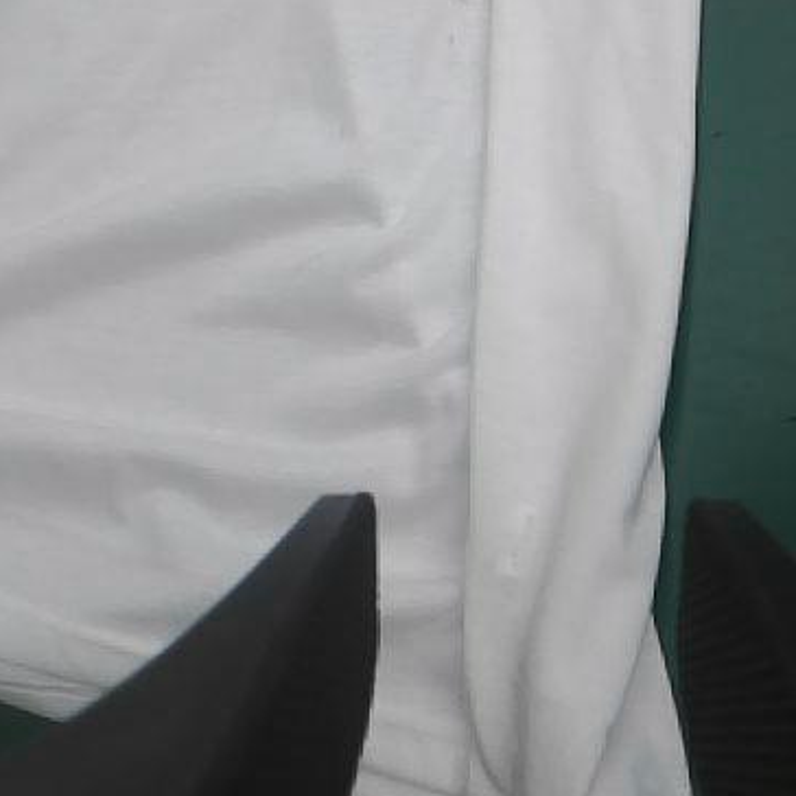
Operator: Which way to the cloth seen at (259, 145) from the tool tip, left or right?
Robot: left
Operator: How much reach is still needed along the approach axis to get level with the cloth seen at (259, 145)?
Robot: 0.255 meters
